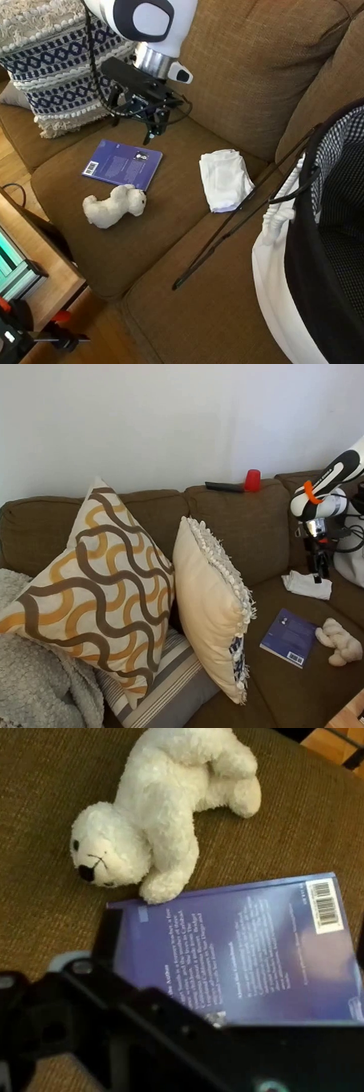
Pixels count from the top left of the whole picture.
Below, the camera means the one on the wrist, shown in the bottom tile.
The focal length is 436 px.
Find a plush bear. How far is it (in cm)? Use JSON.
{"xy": [157, 797], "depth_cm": 32.7}
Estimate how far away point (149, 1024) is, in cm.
8.7
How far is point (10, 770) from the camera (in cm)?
38.7
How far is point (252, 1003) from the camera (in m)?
0.382
